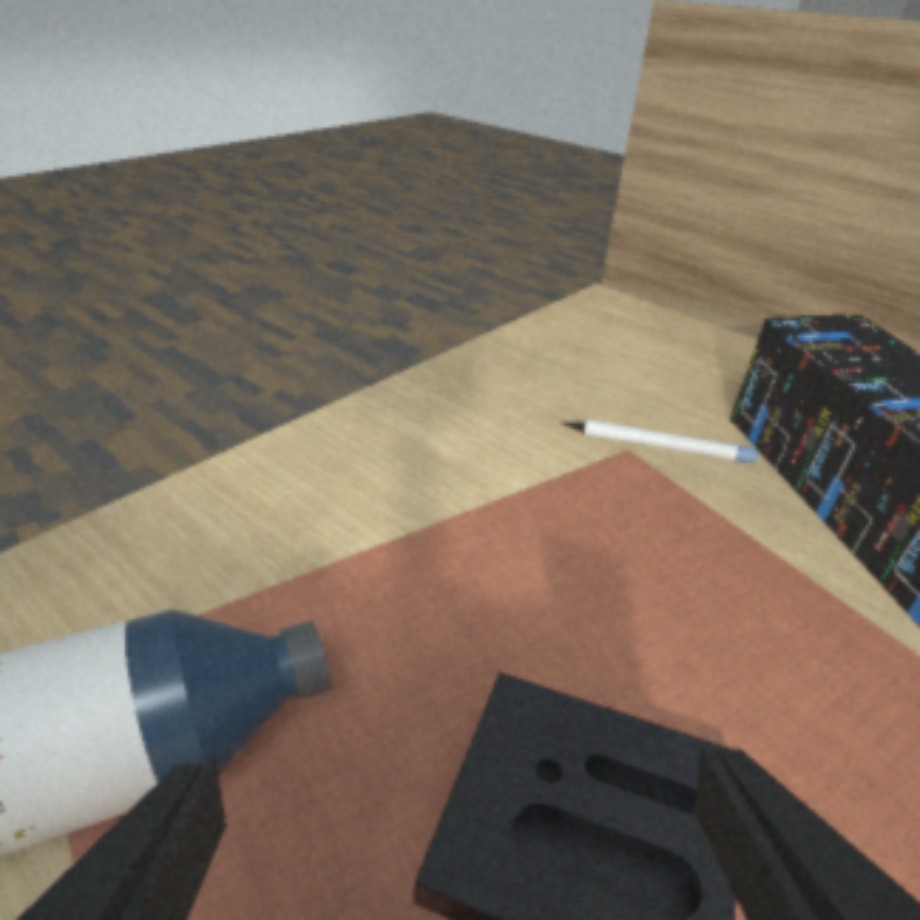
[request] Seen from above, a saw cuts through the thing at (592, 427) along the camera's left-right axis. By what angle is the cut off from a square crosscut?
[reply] approximately 77 degrees
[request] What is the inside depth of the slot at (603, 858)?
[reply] approximately 11mm
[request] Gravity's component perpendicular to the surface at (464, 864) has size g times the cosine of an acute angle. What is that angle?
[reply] approximately 0 degrees
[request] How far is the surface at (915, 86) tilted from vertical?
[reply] approximately 0 degrees
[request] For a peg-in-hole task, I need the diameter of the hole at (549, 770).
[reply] approximately 10mm
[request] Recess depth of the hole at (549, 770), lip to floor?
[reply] approximately 7mm
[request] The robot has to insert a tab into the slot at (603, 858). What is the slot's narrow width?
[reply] approximately 23mm
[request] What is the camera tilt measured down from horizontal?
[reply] approximately 35 degrees
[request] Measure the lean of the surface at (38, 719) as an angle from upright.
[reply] approximately 63 degrees
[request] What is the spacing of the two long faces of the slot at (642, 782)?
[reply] approximately 11mm
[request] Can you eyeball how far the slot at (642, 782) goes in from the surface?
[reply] approximately 9mm
